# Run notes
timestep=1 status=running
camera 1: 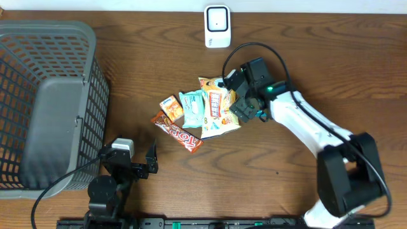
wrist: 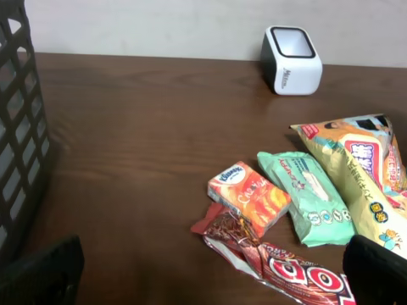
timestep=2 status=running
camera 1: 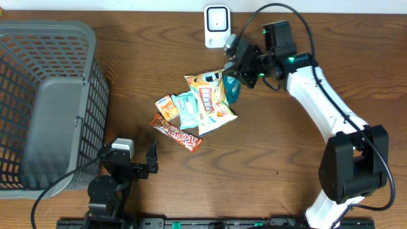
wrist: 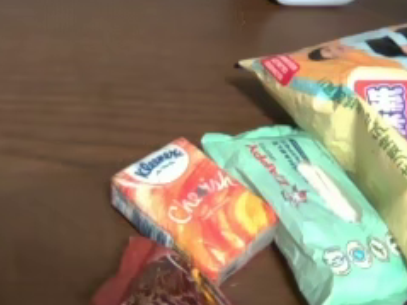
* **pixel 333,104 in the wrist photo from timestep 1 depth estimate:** 49.4 cm
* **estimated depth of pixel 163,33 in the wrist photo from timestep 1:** 56.3 cm
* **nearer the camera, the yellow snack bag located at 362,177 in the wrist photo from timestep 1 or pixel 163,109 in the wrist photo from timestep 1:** the yellow snack bag located at 362,177 in the wrist photo from timestep 1
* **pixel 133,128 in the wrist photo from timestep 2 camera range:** 35.9 cm
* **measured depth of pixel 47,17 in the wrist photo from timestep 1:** 52.5 cm
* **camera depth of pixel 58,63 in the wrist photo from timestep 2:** 39.5 cm
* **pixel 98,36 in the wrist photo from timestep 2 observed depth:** 42.9 cm
